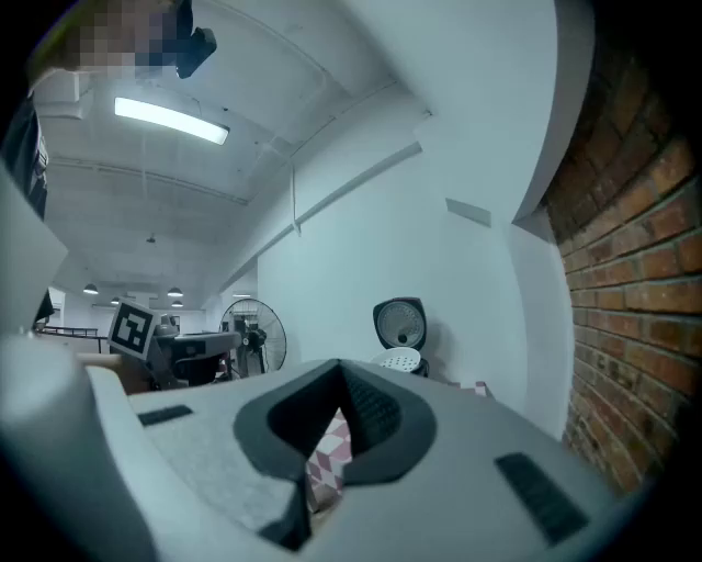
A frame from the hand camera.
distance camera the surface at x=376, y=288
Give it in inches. It's roughly 39.6 inches from the lens.
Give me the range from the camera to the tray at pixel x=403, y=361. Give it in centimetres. Around 69.7 centimetres.
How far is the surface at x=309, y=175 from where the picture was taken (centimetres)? The camera is 147.0 centimetres from the surface at x=309, y=175.
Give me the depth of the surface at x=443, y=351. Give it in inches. Close to 28.7 inches.
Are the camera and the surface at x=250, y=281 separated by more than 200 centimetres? Yes
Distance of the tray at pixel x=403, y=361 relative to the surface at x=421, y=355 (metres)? Looks like 0.176 metres.
